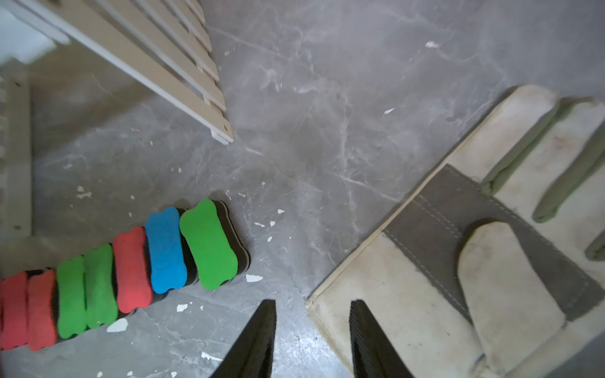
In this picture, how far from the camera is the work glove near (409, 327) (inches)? 6.3in.
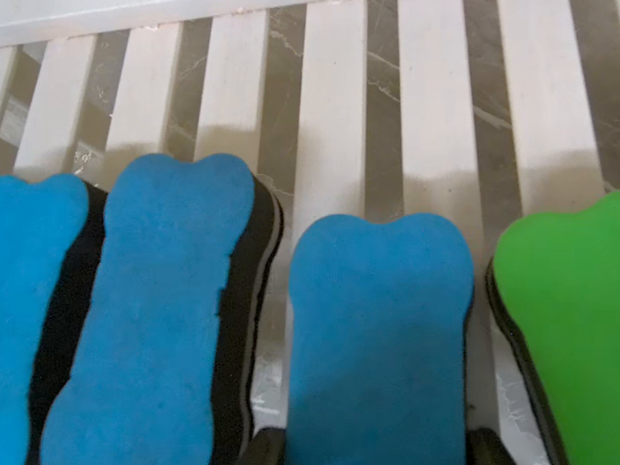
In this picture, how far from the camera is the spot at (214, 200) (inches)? 4.5in.
